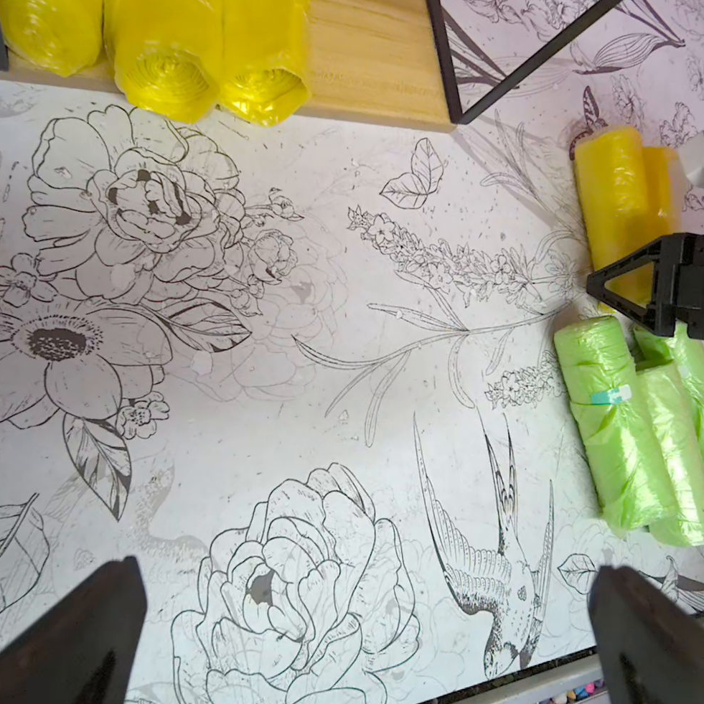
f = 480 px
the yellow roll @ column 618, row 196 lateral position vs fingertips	right 21cm
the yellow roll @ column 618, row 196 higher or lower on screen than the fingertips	higher
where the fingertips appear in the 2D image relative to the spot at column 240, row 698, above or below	above
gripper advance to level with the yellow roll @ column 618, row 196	34cm
